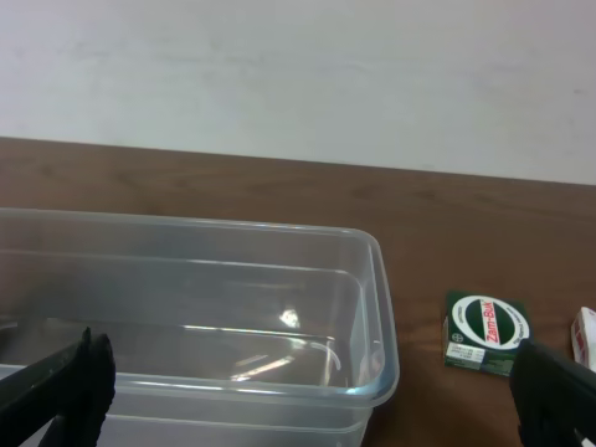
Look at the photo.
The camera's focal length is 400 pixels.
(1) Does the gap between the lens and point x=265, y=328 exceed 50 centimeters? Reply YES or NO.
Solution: NO
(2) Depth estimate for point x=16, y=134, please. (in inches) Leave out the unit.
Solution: 26.6
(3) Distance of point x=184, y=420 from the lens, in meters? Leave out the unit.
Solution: 0.209
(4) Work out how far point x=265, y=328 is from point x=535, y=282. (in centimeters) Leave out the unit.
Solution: 26.0
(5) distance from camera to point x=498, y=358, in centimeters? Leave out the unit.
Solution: 27.9
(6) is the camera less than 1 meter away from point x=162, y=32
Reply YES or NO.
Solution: YES
